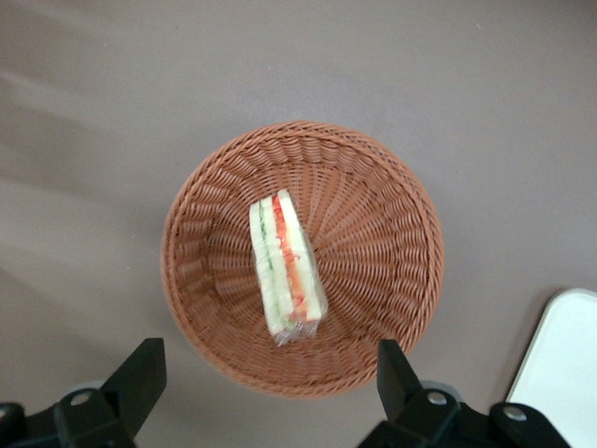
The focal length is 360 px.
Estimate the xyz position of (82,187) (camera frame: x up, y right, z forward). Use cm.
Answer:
(4.9, -25.7, 42.2)

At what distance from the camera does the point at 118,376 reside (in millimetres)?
116

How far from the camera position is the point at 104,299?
43.9cm

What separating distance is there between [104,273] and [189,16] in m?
0.314

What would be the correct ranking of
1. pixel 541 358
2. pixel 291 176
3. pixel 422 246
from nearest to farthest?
1. pixel 422 246
2. pixel 291 176
3. pixel 541 358

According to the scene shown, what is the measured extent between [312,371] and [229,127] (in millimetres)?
292

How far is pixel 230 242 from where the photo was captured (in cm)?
41.5

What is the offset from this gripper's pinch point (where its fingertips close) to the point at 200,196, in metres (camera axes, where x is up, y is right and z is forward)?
(0.086, -0.092, 0.211)

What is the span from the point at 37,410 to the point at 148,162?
1.137ft

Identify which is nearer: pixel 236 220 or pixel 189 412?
pixel 236 220

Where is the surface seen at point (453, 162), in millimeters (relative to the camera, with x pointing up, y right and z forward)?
(76, 176, 414)

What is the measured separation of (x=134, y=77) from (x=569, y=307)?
1.889 ft

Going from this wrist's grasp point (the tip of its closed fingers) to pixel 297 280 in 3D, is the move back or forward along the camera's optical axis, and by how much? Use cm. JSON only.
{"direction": "forward", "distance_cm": 15.6}

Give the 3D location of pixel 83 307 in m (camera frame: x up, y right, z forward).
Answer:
(-0.096, -0.267, 0.441)

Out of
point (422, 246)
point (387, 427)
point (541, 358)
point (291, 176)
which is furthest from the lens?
point (541, 358)

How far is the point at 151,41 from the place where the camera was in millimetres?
402

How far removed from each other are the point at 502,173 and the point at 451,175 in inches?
2.34

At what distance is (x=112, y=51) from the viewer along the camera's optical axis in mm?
403

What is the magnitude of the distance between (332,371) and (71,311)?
1.065ft

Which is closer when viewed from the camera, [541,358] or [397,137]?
[397,137]

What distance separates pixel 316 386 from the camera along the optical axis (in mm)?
393

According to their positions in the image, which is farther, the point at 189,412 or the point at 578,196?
the point at 189,412

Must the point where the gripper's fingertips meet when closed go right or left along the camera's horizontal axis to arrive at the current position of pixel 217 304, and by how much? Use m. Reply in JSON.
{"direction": "left", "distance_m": 0.085}

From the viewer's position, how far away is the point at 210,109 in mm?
410

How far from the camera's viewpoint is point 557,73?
15.81 inches

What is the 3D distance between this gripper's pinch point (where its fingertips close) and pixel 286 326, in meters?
0.147

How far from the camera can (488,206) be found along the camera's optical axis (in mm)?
420
